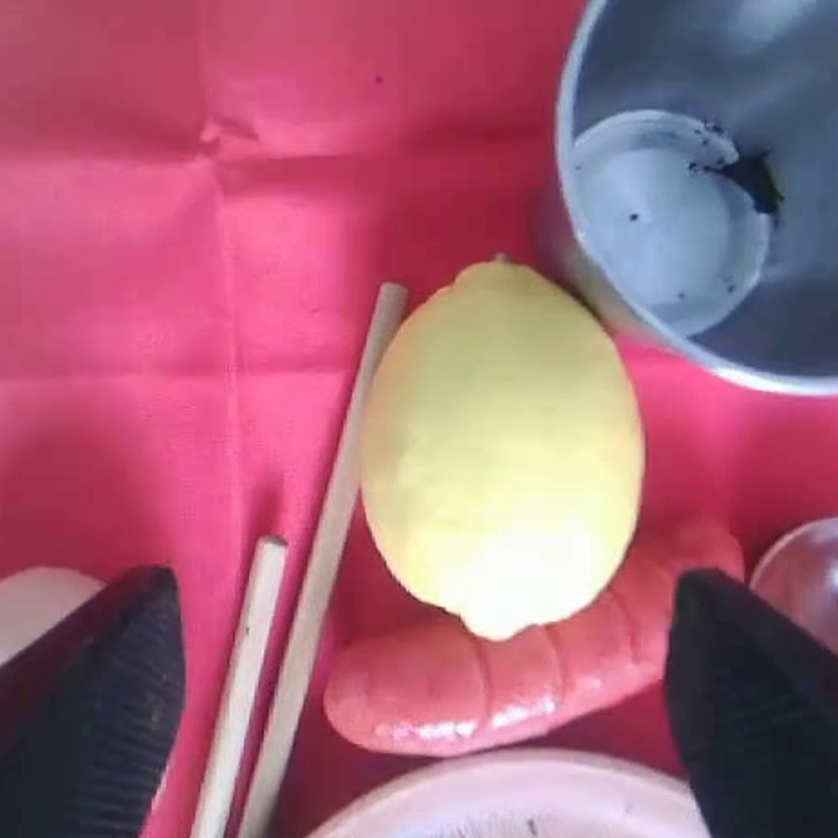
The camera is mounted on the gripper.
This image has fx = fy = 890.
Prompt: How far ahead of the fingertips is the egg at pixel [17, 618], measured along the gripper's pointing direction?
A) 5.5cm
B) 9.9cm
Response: A)

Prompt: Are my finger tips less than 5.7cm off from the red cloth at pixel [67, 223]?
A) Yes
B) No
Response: B)

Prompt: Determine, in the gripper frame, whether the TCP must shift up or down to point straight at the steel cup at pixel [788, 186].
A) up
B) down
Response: A)

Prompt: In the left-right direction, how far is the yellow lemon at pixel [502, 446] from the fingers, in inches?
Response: right by 0.5in

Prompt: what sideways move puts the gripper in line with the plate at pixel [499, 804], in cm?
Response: right by 1.5cm

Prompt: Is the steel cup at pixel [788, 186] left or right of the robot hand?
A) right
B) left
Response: A)

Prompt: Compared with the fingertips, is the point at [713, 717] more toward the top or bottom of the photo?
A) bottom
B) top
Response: A)

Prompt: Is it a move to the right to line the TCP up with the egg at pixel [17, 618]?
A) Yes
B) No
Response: B)

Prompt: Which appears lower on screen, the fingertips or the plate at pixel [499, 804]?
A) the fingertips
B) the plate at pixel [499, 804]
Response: B)

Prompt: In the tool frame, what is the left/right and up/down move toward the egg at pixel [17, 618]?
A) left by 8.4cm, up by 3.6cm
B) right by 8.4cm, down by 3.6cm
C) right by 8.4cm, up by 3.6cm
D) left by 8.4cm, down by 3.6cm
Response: D)

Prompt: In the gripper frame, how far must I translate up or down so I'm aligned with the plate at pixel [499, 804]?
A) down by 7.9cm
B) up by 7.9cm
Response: A)

